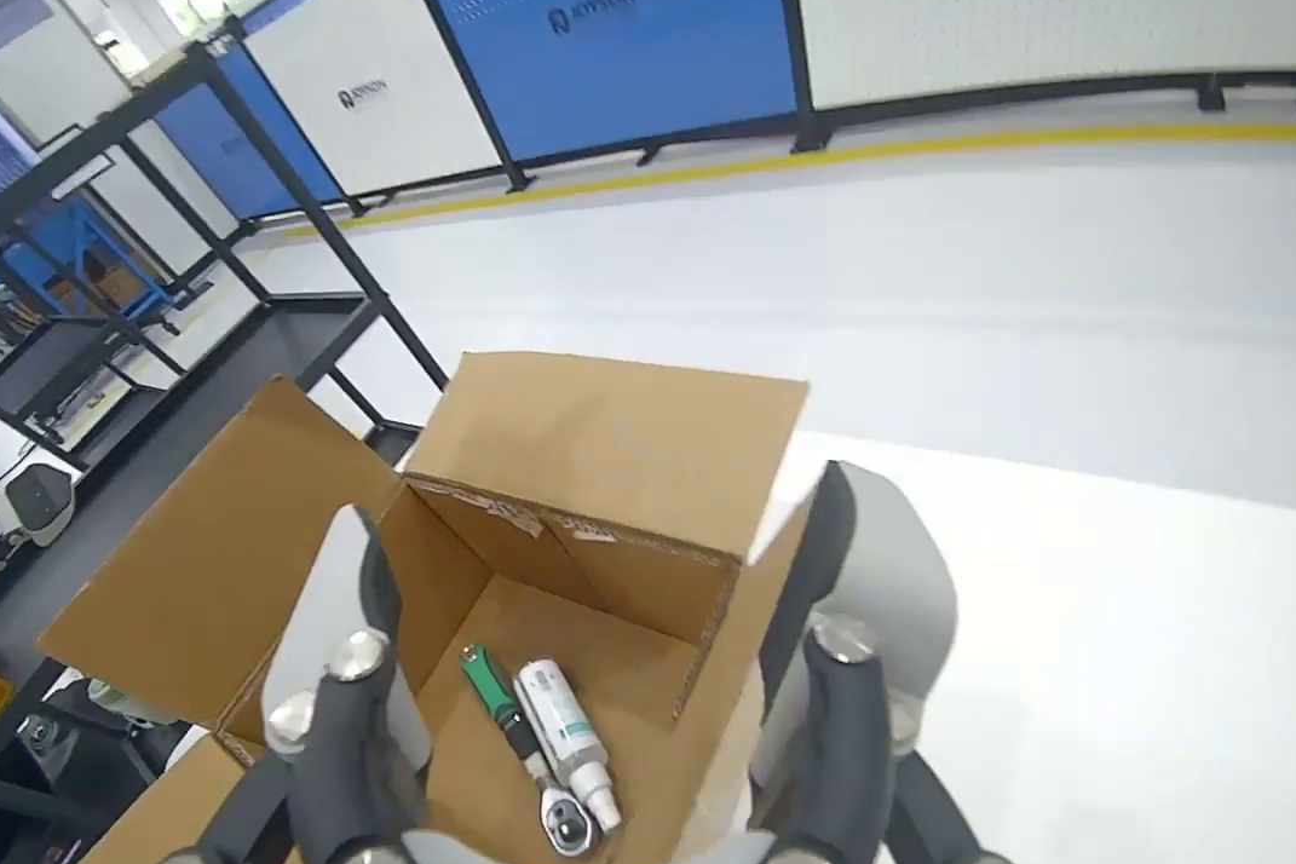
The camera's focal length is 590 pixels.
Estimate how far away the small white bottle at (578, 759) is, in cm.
40.3
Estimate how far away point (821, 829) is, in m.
0.064
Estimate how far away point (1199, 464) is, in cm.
100.4
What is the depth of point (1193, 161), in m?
1.438
